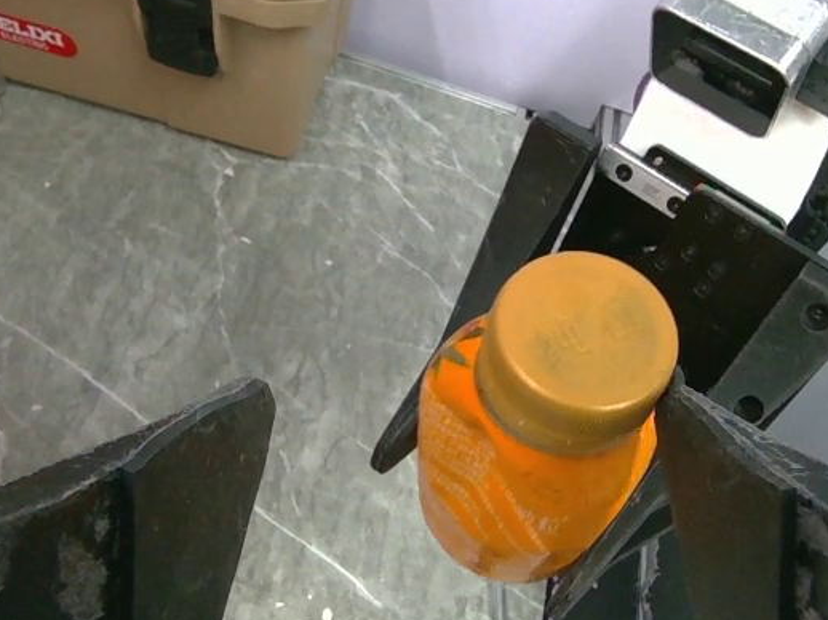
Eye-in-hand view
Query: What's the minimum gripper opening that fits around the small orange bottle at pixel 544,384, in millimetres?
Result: 56 millimetres
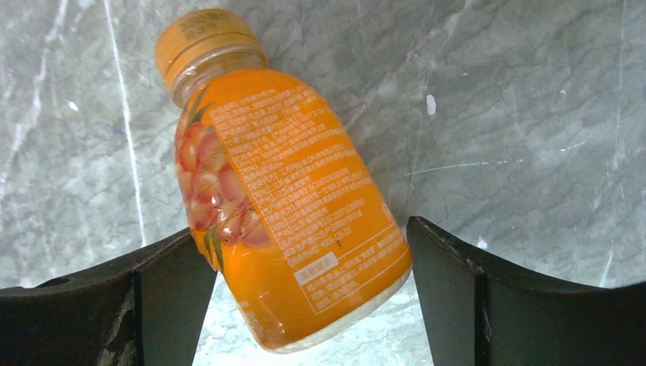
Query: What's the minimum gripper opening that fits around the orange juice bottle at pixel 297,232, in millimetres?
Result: 58 millimetres
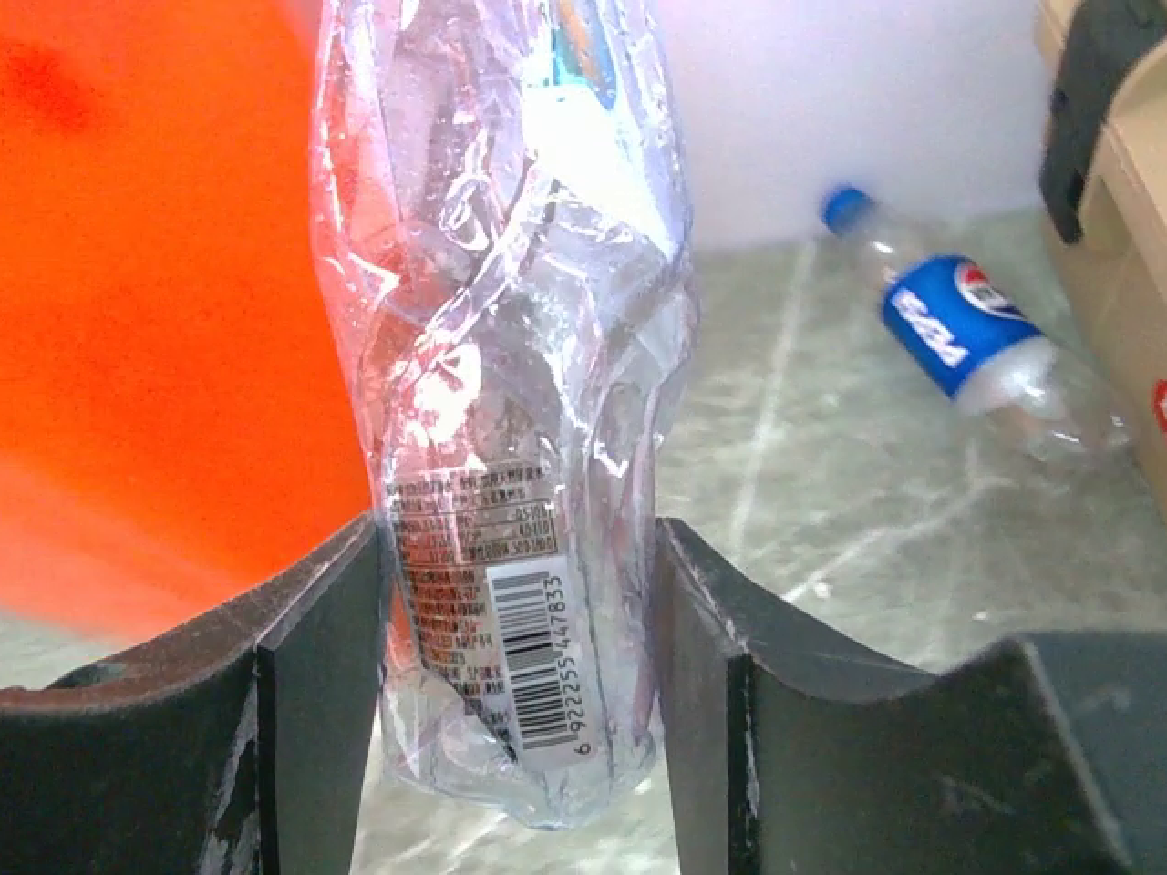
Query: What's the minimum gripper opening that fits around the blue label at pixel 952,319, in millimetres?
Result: 55 millimetres
